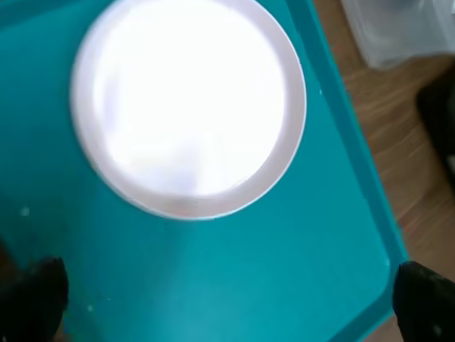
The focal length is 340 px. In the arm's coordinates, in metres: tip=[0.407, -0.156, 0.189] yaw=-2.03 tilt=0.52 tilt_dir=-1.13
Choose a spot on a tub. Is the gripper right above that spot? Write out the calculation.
Tub: pixel (399, 26)
Where the gripper would land: (153, 181)
Gap right in the picture ≈ 0.216 m
Gap up in the picture ≈ 0.137 m
Picture right, in the arm's axes = (cos(yaw), sin(yaw)) = (cos(-2.03), sin(-2.03)) = (-0.443, -0.896)
Picture up, in the arm's axes = (-sin(yaw), cos(yaw)) = (0.896, -0.443)
Move = gap right × picture right + gap up × picture up = 0.216 × (-0.443, -0.896) + 0.137 × (0.896, -0.443) = (0.027, -0.254) m
Target = tip + move = (0.407, -0.156) + (0.027, -0.254) = (0.434, -0.410) m
Length of the move = √(0.027² + (-0.254)²) = 0.255 m
Lined up (within 0.02 m)? 0.255 ≥ 0.02, so no
